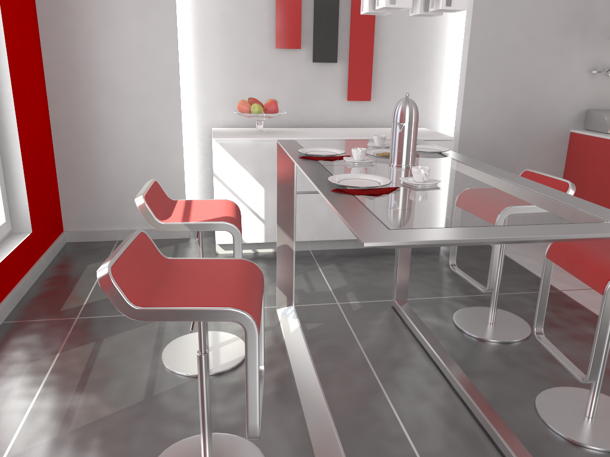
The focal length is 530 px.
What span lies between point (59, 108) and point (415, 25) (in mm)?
2872

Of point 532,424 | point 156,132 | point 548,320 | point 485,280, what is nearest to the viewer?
point 532,424

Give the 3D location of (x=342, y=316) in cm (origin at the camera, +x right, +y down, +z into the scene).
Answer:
(21, 51, 305)

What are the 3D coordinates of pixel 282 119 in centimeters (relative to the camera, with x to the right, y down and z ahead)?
(-19, -91, 441)

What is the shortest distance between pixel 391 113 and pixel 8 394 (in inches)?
137

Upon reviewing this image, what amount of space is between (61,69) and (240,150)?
144 cm

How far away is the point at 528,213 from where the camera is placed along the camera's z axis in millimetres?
1474

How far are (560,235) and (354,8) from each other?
340 centimetres

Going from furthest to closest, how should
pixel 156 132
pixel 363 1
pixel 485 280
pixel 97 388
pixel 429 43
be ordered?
pixel 429 43, pixel 156 132, pixel 485 280, pixel 97 388, pixel 363 1

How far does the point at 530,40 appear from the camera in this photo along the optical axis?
4347mm

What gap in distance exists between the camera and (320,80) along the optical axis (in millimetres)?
4364

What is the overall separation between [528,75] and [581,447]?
331 cm

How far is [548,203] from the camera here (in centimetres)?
159

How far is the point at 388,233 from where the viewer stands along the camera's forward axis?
127 cm

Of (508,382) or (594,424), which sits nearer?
(594,424)

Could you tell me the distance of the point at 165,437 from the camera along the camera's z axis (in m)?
2.04

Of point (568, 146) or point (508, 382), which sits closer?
point (508, 382)

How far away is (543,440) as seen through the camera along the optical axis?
6.76 feet

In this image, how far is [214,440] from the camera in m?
2.01

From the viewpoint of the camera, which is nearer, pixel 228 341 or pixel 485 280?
pixel 228 341

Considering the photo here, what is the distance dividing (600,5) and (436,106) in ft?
5.01

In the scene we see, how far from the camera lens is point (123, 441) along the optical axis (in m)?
2.01

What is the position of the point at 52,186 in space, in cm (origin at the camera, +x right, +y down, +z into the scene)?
(-188, -31, 393)
